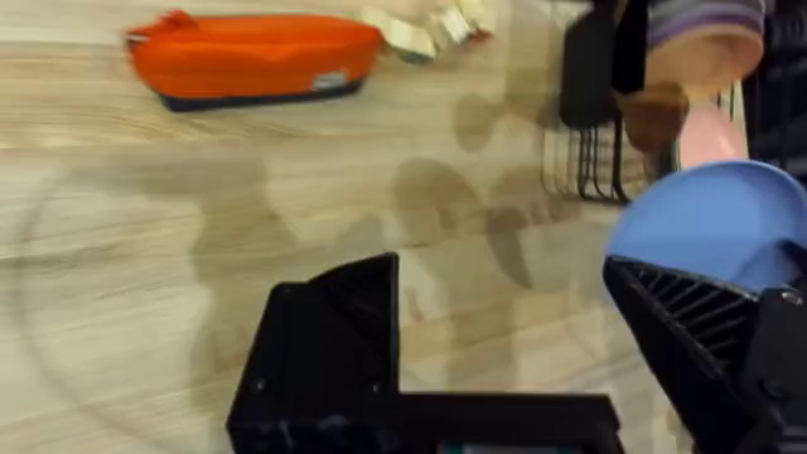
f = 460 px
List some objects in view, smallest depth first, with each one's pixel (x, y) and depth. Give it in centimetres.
- orange pencil case: [203, 62]; 38.5 cm
- blue plate: [724, 221]; 39.8 cm
- pink bowl: [706, 135]; 77.8 cm

